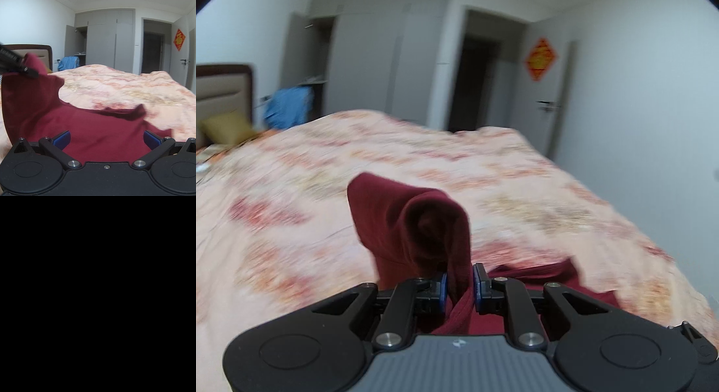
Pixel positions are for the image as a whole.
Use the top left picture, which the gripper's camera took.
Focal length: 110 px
Between the blue bag located at <69, 62> and the brown headboard located at <42, 51>, the object deeper in the scene is the blue bag.
The depth gap between the red garment located at <98, 128> and the farther point <55, 17> is 6.2 feet.
A string stretched from point <69, 23> to the red garment located at <98, 128> would measure 11.3 feet.
The distance from the camera to point <69, 23> is 8.9 feet.
The distance between the lens and point <77, 120> is 1.0 feet.
Out of point <55, 174> and point <127, 84>, the one further from the camera is point <127, 84>.
Looking through the camera, point <168, 40> is about 10.1 feet away.
